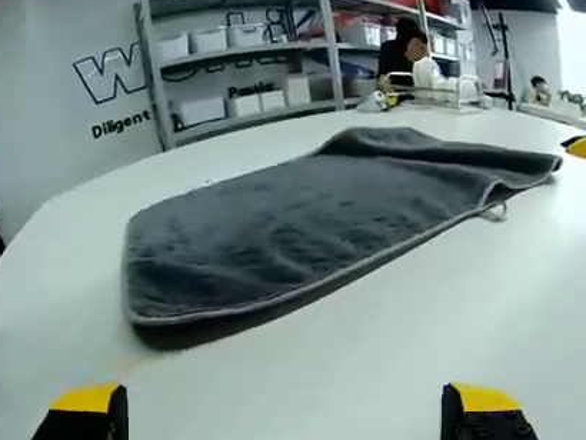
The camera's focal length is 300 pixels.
Which of the white table near 292,400 and the dark grey towel near 313,215 is at the front, depth-wise?
The white table.

Is the surface at 449,400 further back in the scene than the surface at 269,372? Yes or no?
No.

Which object, the surface at 452,163 or the surface at 259,352, has more distance to the camera?
The surface at 452,163.

How far off is the surface at 428,220 from whoever took this picture? Roughly is fine.
11 inches.

distance camera the surface at 312,112
Roughly is fine.
112 inches.

How far off is the surface at 86,315 from whoever took this picture? Roughly is fine.
9 inches.

